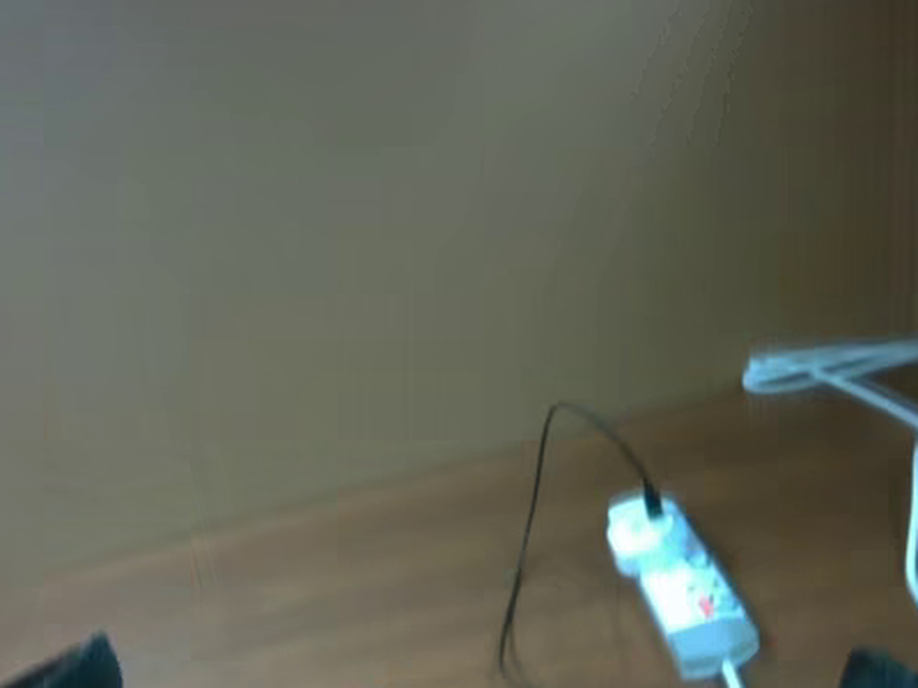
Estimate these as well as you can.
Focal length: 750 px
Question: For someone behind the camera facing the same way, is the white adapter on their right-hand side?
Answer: yes

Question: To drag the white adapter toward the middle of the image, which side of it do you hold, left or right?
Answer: left

